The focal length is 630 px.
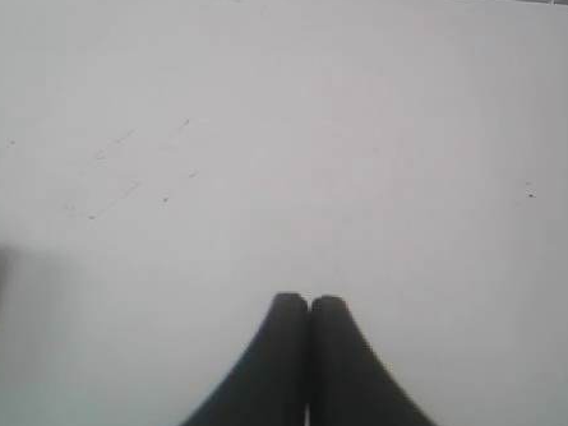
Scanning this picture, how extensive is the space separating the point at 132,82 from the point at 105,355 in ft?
0.798

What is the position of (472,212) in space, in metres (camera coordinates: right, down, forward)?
(0.109, 0.000, 0.360)

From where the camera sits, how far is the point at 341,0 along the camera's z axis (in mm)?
595

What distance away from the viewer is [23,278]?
32.0 cm

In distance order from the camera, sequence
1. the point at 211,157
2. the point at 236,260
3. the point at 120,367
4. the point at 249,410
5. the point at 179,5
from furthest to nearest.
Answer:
1. the point at 179,5
2. the point at 211,157
3. the point at 236,260
4. the point at 120,367
5. the point at 249,410

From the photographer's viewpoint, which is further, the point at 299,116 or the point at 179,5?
the point at 179,5

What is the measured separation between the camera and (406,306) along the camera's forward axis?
307mm

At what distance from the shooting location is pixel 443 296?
0.312 metres

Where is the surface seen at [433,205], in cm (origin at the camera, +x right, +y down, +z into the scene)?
(8.7, -0.4, 36.5)

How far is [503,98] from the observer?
45.8 centimetres

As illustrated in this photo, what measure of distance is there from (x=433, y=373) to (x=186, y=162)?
0.198 metres

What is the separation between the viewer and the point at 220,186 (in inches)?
14.78

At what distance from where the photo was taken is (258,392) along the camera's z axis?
8.3cm

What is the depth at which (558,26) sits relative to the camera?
55.6 cm

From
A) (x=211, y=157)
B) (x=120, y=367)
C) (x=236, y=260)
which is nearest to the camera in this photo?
(x=120, y=367)

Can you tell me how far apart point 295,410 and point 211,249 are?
0.253 metres

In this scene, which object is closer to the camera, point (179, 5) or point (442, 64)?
point (442, 64)

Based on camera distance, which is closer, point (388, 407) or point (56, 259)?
point (388, 407)

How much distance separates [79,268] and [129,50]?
0.791 feet

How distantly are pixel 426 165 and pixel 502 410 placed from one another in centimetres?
17.0

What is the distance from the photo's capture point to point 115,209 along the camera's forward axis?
1.178 feet

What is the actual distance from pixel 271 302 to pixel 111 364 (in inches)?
3.00

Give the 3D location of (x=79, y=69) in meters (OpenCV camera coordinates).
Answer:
(-0.155, -0.109, 0.481)
